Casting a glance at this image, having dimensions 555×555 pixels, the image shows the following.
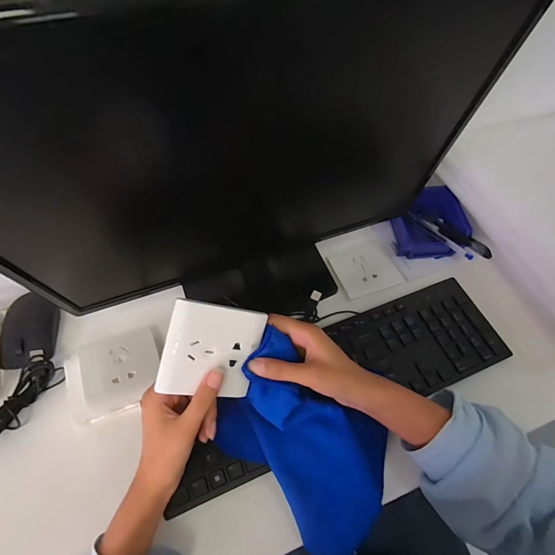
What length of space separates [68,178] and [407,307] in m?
0.452

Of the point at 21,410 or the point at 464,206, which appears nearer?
the point at 21,410

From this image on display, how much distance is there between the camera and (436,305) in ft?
1.440

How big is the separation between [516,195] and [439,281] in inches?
6.18

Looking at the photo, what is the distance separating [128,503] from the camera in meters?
0.280

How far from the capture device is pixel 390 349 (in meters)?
0.408

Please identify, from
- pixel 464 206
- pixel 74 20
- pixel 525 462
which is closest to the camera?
pixel 525 462

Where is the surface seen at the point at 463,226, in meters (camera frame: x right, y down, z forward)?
(0.280, -0.075, 0.490)

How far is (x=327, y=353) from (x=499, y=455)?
19.0 centimetres

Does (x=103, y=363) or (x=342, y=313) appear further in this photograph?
(x=342, y=313)

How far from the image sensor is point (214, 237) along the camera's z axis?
49.4 cm

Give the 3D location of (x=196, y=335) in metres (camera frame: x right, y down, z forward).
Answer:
(-0.071, 0.052, 0.293)

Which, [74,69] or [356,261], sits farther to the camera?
[356,261]

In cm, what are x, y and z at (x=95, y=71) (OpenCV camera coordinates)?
(-20.9, -23.7, 40.8)

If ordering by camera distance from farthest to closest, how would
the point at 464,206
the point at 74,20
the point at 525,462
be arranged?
1. the point at 464,206
2. the point at 74,20
3. the point at 525,462

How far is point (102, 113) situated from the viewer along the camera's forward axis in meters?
0.424

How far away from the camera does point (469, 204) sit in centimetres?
49.3

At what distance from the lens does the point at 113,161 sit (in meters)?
0.438

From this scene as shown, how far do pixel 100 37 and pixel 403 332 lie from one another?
0.497m

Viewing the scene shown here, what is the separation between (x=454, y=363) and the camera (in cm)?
39.8

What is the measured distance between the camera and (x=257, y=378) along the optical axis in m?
0.319

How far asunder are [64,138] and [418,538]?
73.9 centimetres

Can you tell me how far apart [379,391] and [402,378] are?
0.093 metres
